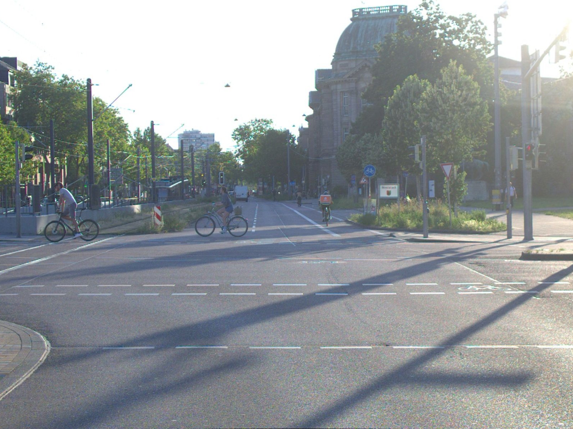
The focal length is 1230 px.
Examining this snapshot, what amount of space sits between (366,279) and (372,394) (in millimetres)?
11766

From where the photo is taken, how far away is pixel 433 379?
10168 mm

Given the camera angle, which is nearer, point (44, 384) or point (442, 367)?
point (44, 384)

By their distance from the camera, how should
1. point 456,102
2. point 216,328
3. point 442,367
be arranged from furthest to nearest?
point 456,102, point 216,328, point 442,367

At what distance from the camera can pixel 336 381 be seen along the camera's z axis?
10.0 m

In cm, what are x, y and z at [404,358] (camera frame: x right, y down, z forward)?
(110, 134, 1148)

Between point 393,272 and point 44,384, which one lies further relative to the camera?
point 393,272

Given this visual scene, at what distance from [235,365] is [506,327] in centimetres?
427

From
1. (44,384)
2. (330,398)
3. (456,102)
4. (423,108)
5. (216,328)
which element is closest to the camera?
(330,398)

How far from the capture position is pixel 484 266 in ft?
80.3

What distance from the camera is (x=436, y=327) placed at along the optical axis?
14.0 m

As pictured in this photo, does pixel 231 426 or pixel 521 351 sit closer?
pixel 231 426

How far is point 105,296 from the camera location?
17.9 metres

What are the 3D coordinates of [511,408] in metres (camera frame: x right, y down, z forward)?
(1.62, 1.38, 8.82)

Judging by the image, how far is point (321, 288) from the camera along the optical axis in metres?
19.4

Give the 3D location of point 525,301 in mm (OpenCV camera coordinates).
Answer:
(3302, 1194, 16918)

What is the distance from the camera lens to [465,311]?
1568 cm

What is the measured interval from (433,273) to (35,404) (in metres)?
14.5

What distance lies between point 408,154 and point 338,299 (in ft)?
173

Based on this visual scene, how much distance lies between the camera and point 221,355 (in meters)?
11.4

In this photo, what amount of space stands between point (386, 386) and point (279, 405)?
1.13 metres

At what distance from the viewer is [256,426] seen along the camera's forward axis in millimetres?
8038

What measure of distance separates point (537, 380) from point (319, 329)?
387 centimetres
